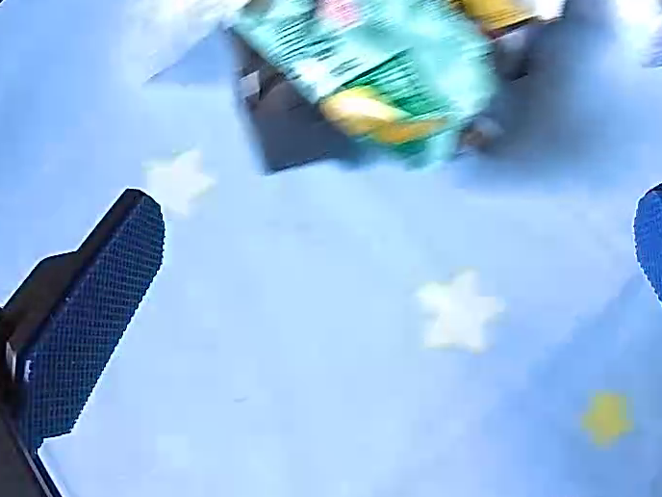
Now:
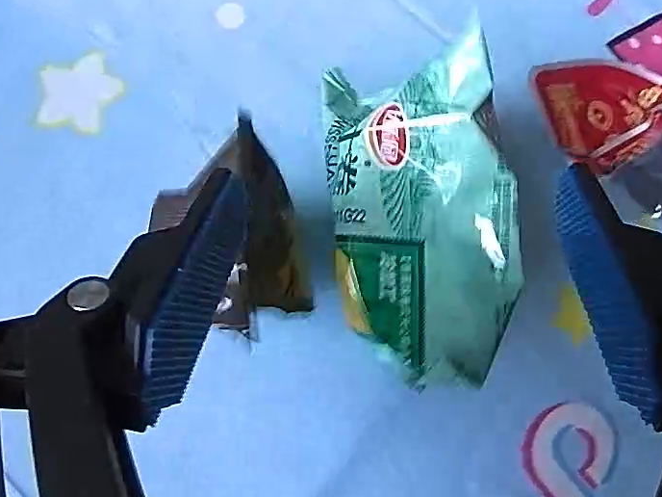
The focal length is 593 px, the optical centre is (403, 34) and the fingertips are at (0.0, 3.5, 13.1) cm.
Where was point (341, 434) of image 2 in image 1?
[352, 495]
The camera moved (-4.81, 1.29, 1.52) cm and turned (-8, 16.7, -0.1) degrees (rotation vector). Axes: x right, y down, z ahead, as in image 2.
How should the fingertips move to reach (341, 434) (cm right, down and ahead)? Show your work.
In image 1: (352, 495)
Lens distortion: large, but it has little effect on this depth
With the camera's turn undone = (352, 495) rotated by (8, -16.7, 0.1) degrees = (181, 399)
Shift in x = 181 - 341 = -160 px
Pixels from centre = 181 - 403 = -222 px
Depth = (focal length * move right - pixels from centre * move ahead) / shift = (593 * (-4.81) - (-222) * 1.52) / (-160) = (-2852.33 - (-337.44)) / (-160) = -2514.89 / (-160) = 15.7 cm
Right of the camera ~ -2.0 cm
Down from the camera ~ 12.8 cm
Offset = (right, down, depth) - fingertips = (-2.0, 12.8, 15.7) - (0.0, 3.5, 13.1) = (-2.0, 9.3, 2.6) cm
Is that point where the fingertips would close? no
